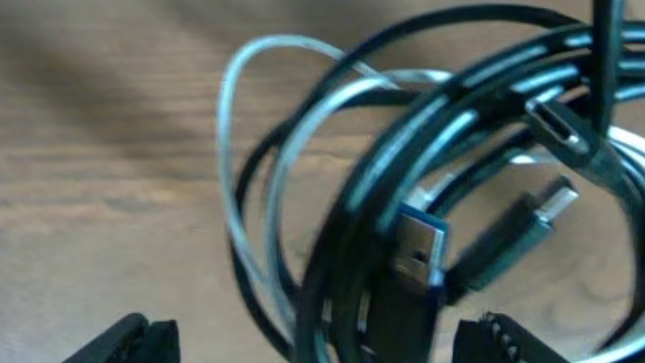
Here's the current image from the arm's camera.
Question: what depth is the spot at (158, 196) at
Report lengths in millimeters. Just the number.
Answer: 351

Question: Range to the spot at (300, 234) (millimeters)? Just the number.
Answer: 405

Question: What's the depth of the spot at (403, 166) in this frame (millimeters)? Just the number.
Answer: 114

Question: Find the distance between the spot at (4, 241) and the camera. Report lengths in millimeters. Just the number.
Answer: 296

Question: Tell me the distance from the camera to the spot at (254, 244). Report lengths in millimeters. Just the number.
Answer: 383

Question: distance camera the spot at (249, 115)
Report lengths in millimeters. Just the number.
Answer: 404

Question: Along the viewing direction, how far away is the spot at (219, 62) (millimeters)? Just the number.
Answer: 401

